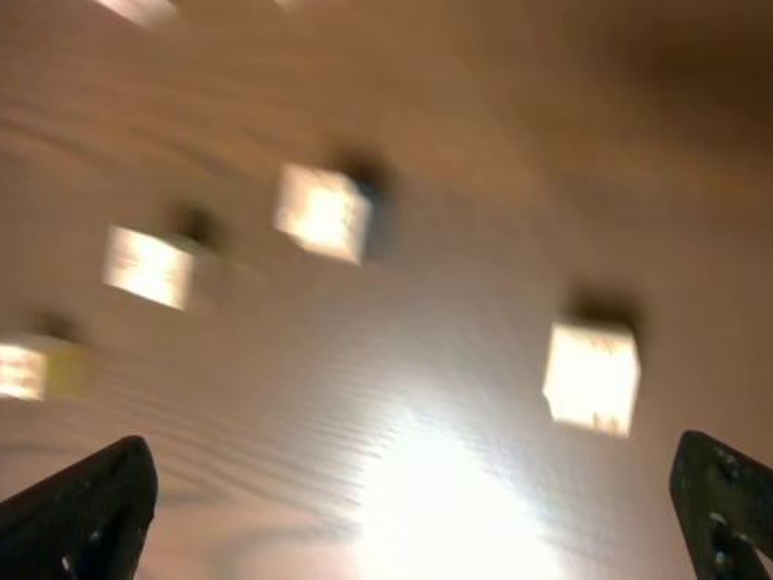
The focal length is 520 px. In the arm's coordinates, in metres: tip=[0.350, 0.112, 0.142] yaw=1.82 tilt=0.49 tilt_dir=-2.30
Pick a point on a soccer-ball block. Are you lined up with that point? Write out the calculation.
Soccer-ball block: at (591, 379)
Going straight down, the gripper lands at: (499, 354)
Gap right in the picture: about 0.040 m
Gap up in the picture: about -0.003 m
Picture right, in the arm's axes = (cos(yaw), sin(yaw)) = (cos(1.82), sin(1.82)) = (-0.247, 0.969)
Picture up, in the arm's axes = (-sin(yaw), cos(yaw)) = (-0.969, -0.247)
Move = gap right * picture right + gap up * picture up = 0.040 * (-0.247, 0.969) + (-0.003) * (-0.969, -0.247) = (-0.007, 0.040) m
Target = tip + move = (0.350, 0.112) + (-0.007, 0.040) = (0.343, 0.152) m
Distance to move = sqrt((-0.007)^2 + 0.040^2) = 0.041 m
Lined up (within 0.02 m)? 0.041 >= 0.02, so no
